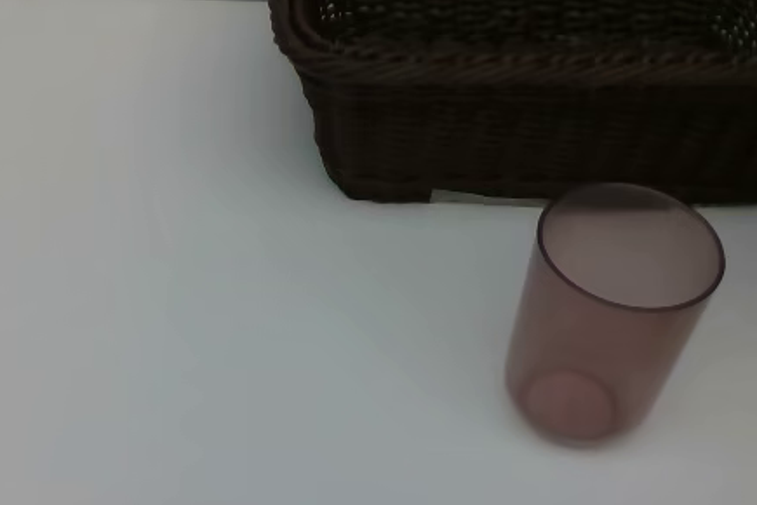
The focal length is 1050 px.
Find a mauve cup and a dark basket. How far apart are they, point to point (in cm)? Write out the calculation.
Mauve cup: at (627, 263), depth ≈ 42.3 cm
Dark basket: at (538, 61), depth ≈ 45.8 cm
Difference in the image plane ≈ 9.4 cm
Depth difference = 45.8 - 42.3 = 3.5 cm
Total distance = √(difference in the image plane² + depth difference²) = √(9.4² + 3.5²) = 10.0 cm
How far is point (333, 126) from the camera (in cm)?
49.2
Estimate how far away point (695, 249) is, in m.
0.402
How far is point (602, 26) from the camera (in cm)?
64.0
